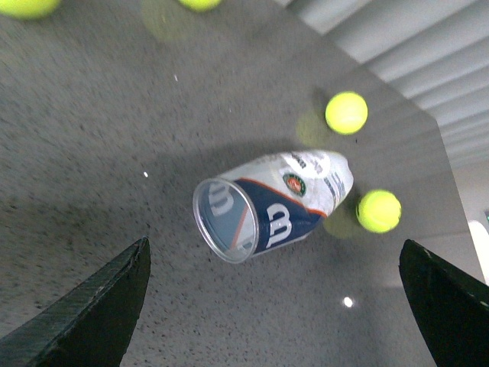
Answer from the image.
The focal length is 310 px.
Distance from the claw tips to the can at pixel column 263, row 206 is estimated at 14.6 cm.
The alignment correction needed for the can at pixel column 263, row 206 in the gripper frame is 0.7 cm to the right and 6.7 cm down.
